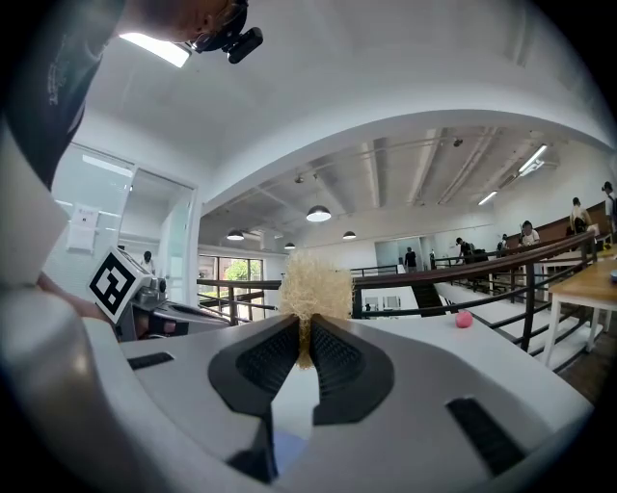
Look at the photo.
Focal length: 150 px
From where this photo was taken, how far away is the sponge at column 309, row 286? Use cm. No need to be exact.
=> About 11 centimeters
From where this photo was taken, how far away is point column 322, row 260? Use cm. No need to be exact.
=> About 11 centimeters
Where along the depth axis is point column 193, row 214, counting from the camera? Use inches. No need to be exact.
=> About 72 inches
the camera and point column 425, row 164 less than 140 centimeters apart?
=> No
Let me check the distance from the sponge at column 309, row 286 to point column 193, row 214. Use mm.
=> About 2480 millimeters
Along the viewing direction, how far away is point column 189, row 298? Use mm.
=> About 1657 millimeters
